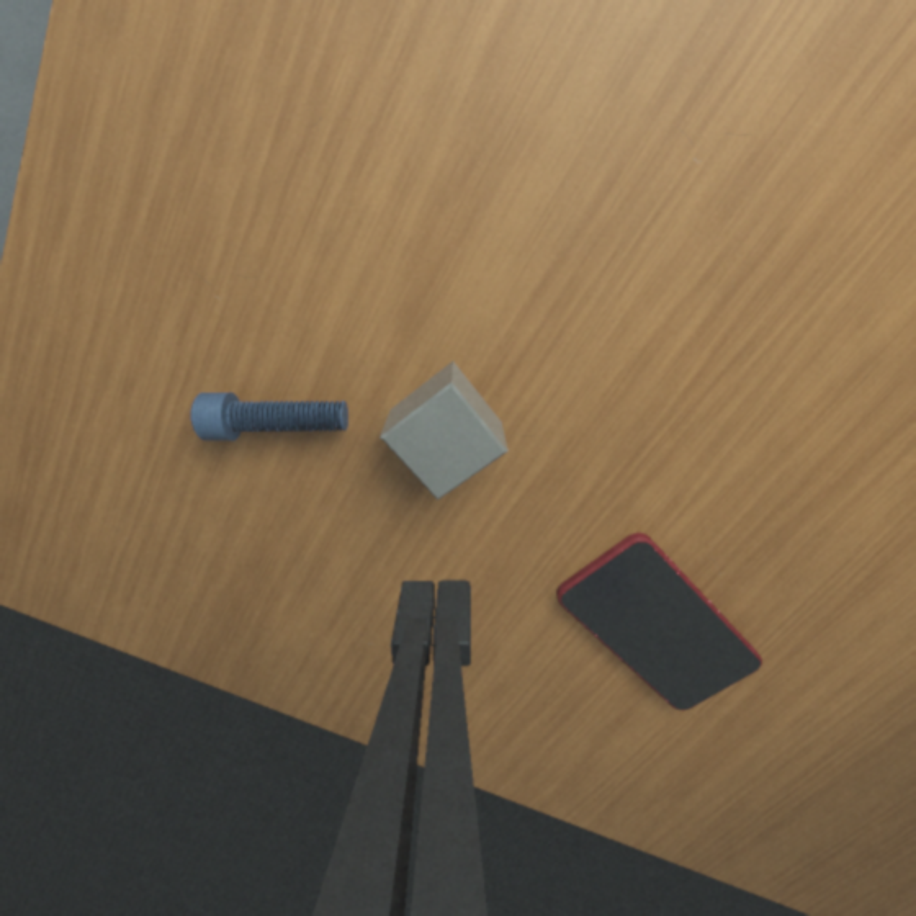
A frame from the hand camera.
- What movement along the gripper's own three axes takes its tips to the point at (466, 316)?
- Should be 0.7 centimetres right, 5.0 centimetres up and 14.4 centimetres forward.
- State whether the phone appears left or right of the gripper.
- Right for the phone.
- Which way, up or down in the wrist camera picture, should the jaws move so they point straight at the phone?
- Down from the camera's view.
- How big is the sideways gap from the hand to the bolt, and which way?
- Around 10.6 centimetres left.
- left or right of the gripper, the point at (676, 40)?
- Right.
